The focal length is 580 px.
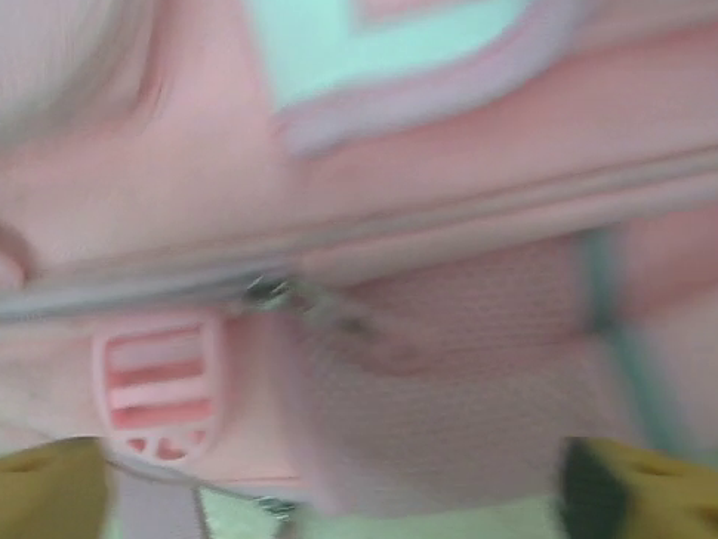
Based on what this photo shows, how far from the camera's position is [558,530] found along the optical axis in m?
0.173

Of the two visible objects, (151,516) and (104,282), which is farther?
(151,516)

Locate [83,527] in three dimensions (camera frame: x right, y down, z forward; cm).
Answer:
(-4.2, 4.0, 8.7)

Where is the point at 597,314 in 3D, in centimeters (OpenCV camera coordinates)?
(5.5, 1.0, 13.6)

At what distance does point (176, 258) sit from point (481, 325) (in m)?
0.072

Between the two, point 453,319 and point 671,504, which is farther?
point 453,319

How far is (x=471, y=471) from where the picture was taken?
0.451ft

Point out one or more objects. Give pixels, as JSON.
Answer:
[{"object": "pink strap buckle", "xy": [159, 384]}]

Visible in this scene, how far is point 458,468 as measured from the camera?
137 millimetres

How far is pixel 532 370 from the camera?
13.6 cm

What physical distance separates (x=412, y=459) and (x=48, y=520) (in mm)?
82

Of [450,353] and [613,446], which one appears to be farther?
[450,353]

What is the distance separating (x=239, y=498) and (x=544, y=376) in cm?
9.6

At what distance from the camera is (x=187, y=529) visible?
0.590 ft

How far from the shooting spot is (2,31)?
11.3 cm

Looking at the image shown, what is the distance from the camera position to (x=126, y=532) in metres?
0.181

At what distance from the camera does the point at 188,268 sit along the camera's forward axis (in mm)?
131

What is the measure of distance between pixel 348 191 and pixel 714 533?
8.7 cm
